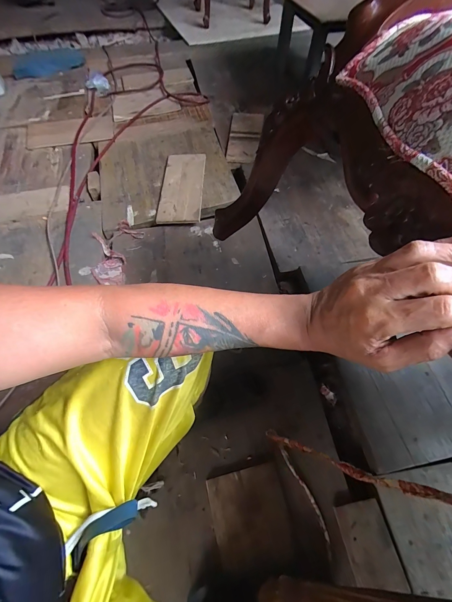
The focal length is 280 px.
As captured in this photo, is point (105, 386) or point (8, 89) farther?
point (8, 89)

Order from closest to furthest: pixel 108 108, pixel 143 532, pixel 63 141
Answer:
pixel 143 532, pixel 63 141, pixel 108 108

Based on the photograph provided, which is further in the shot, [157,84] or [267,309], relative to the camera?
[157,84]

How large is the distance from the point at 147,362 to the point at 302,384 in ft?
1.774

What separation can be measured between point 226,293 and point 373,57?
351 millimetres

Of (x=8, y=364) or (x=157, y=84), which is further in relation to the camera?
(x=157, y=84)

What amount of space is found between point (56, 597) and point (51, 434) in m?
0.157

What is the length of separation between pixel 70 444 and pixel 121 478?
76 mm

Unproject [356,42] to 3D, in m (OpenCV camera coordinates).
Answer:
(0.177, -0.351, 0.381)

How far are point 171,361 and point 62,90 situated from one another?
2.173 m

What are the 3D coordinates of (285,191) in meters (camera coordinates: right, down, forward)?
(0.257, -0.478, 1.221)

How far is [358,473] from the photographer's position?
34.1cm

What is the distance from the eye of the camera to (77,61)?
193.7 cm

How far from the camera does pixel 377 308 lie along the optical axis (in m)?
0.210

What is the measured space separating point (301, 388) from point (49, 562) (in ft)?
1.969

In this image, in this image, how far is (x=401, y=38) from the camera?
0.322 m

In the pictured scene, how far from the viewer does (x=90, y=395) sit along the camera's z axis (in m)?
0.330

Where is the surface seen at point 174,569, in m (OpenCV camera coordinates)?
(-0.110, 0.572, 0.597)

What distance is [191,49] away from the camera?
2.157 metres

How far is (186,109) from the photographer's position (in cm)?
153.7

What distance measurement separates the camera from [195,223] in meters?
1.089

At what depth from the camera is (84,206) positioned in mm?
1163

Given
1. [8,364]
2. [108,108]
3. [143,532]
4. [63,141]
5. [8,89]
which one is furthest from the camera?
[8,89]
